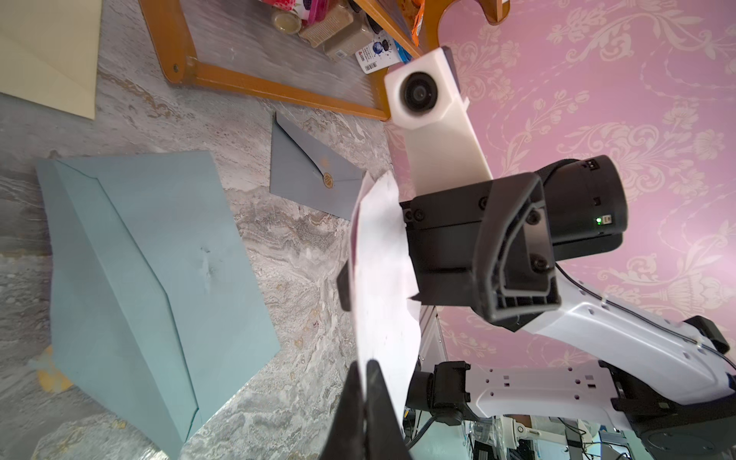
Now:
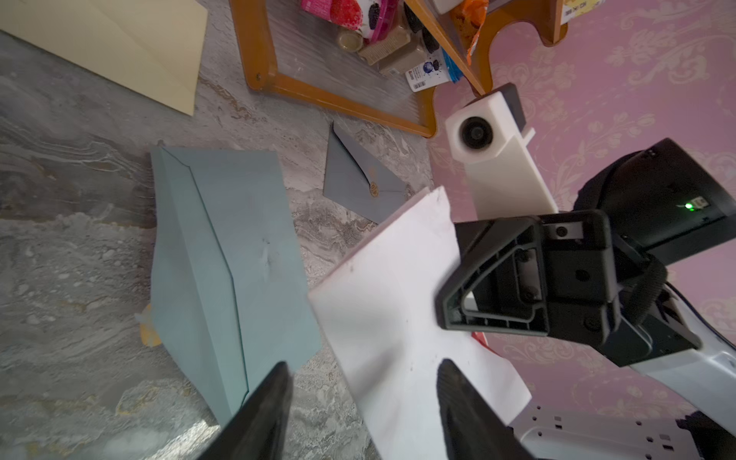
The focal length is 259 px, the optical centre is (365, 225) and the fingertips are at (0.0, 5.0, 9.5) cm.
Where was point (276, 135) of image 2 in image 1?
[207, 132]
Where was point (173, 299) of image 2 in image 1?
[86, 332]
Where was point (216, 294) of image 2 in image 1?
[146, 315]
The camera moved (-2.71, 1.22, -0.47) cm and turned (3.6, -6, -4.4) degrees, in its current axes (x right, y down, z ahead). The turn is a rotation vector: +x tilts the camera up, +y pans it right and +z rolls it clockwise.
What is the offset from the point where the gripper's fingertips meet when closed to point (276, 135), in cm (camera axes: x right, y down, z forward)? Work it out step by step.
Match in image 1: (207, 132)
Lens distortion: small
With the camera's turn undone = (207, 132) rotated by (-3.6, 6, 4.4) degrees = (251, 144)
Disparity in x = 251 - 276 = -25 px
Pixels from centre = 251 - 365 = -114 px
Depth = (focal length × move right - pixels from centre × move ahead) / disparity = (259 × (-2.71) - (-114) × (-0.47)) / (-25) = (-701.89 - 53.58) / (-25) = -755.47 / (-25) = 30.2 cm
Right of the camera ≈ -10.3 cm
Down from the camera ≈ -9.9 cm
Offset = (right, down, depth) - fingertips = (-10.3, -9.9, 30.2) - (0.0, 5.0, 9.5) = (-10.3, -14.9, 20.7) cm
Between the fingers? no
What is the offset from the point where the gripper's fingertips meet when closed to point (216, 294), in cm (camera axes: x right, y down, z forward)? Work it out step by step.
Match in image 1: (146, 315)
Lens distortion: small
With the camera's turn undone = (146, 315) rotated by (-3.6, 6, 4.4) degrees = (179, 310)
Disparity in x = 179 - 216 = -37 px
Pixels from centre = 179 - 365 = -186 px
Depth = (focal length × move right - pixels from centre × move ahead) / disparity = (259 × (-2.71) - (-186) × (-0.47)) / (-37) = (-701.89 - 87.42) / (-37) = -789.31 / (-37) = 21.3 cm
Right of the camera ≈ -12.3 cm
Down from the camera ≈ 5.3 cm
Offset = (right, down, depth) - fingertips = (-12.3, 5.3, 21.3) - (0.0, 5.0, 9.5) = (-12.3, 0.3, 11.8) cm
Between the fingers? no
